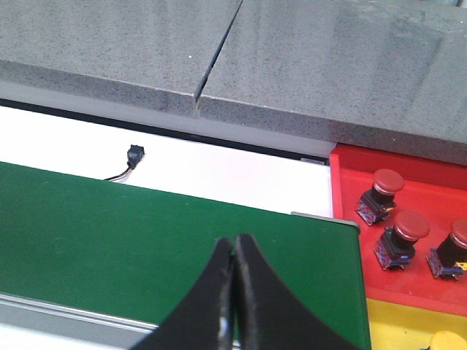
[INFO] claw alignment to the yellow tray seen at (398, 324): Right by 17.7 cm / down by 22.9 cm
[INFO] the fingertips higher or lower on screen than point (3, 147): Lower
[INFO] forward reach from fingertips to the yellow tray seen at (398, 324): 21.4 cm
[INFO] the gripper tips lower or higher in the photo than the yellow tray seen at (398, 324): Higher
